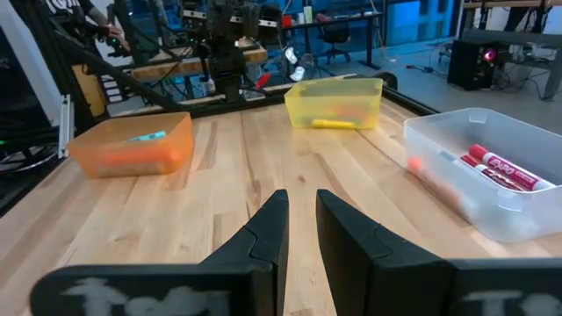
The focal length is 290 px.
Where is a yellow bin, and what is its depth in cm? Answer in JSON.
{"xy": [336, 104], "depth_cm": 53.8}
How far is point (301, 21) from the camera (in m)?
4.19
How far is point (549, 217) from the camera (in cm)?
25.8
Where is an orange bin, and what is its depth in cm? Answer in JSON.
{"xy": [111, 154], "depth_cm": 46.8}
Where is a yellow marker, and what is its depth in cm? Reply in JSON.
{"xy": [319, 123], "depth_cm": 56.6}
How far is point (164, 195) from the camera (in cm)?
42.2
